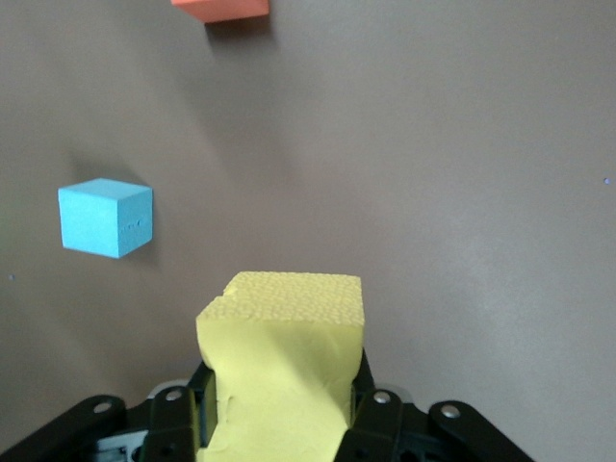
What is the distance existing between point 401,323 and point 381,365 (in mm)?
58

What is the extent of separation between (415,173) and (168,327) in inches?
13.06

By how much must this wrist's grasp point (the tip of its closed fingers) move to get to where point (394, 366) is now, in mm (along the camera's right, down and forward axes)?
(103, 85, 252)

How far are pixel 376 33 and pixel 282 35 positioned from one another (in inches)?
3.28

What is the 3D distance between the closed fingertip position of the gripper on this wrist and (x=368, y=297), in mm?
242

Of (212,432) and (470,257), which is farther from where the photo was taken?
(470,257)

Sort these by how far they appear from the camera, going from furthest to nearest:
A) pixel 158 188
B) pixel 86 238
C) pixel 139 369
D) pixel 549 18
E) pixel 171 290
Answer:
pixel 139 369
pixel 171 290
pixel 158 188
pixel 86 238
pixel 549 18

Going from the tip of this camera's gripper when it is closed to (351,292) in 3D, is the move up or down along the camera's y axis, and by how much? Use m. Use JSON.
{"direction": "up", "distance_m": 0.039}

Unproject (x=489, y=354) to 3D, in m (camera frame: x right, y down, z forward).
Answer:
(0.190, 0.127, 0.395)

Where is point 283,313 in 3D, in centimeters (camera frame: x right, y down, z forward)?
(-1.0, 2.8, 13.2)

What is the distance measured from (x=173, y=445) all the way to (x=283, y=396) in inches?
1.94

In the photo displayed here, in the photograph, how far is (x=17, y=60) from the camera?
374mm

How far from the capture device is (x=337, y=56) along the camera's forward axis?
1.083ft

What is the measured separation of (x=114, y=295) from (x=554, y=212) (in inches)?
18.96

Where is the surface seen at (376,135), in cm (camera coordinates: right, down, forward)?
(6.1, -9.3, 34.5)

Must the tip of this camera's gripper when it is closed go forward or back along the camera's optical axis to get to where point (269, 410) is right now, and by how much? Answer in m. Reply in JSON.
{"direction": "back", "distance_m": 0.034}

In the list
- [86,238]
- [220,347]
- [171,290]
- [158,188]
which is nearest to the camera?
[220,347]

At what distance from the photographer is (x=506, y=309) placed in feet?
1.235

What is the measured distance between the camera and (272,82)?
345 millimetres

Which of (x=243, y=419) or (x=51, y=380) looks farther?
(x=51, y=380)

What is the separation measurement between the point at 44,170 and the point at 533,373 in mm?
574

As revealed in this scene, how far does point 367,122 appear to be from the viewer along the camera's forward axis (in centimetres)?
34.3

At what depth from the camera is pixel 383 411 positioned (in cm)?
10.9

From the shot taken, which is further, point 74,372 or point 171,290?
point 74,372

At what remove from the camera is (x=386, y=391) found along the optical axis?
117 millimetres

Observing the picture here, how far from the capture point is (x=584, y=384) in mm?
388

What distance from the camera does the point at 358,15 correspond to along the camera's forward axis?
318 millimetres
